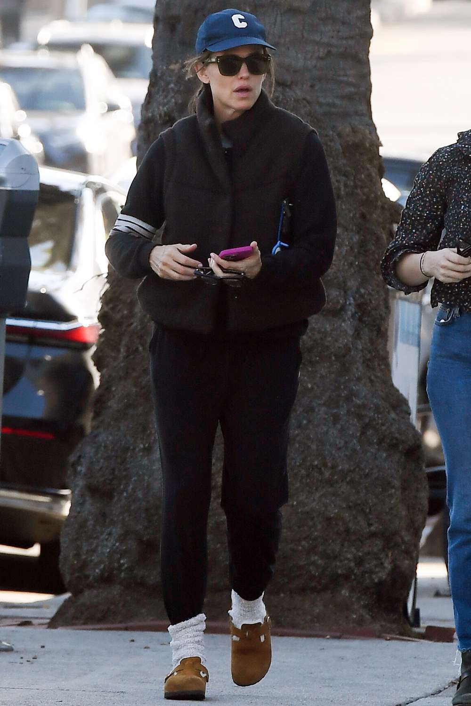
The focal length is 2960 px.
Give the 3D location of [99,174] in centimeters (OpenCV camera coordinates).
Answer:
(-154, -202, 3350)

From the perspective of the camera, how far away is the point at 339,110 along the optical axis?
11.8 meters

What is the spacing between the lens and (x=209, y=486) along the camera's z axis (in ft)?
27.2

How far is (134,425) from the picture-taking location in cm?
1175

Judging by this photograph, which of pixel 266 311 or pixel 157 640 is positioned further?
pixel 157 640

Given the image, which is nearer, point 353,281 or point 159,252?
point 159,252

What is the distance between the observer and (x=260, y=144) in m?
8.28

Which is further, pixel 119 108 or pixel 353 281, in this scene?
pixel 119 108

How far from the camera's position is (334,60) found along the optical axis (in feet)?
38.6

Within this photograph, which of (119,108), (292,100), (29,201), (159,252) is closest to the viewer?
(159,252)

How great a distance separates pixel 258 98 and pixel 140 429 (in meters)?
3.53

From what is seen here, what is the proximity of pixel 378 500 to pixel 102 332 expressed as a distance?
1.56 m

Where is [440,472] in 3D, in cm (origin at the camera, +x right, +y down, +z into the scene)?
(111, 65, 1596)

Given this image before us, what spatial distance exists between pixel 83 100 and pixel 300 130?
27.6m

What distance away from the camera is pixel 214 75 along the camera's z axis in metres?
8.25

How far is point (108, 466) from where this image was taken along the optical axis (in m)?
11.7

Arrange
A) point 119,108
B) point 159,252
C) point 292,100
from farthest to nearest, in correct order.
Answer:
point 119,108
point 292,100
point 159,252

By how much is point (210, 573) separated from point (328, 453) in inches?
25.5

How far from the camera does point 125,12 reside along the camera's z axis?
72.8 m

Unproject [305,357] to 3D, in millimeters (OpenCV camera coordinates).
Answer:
(274, 18, 11586)

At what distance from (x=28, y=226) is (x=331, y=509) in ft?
6.69

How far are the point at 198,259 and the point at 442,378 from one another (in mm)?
751

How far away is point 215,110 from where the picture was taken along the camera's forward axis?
27.6ft
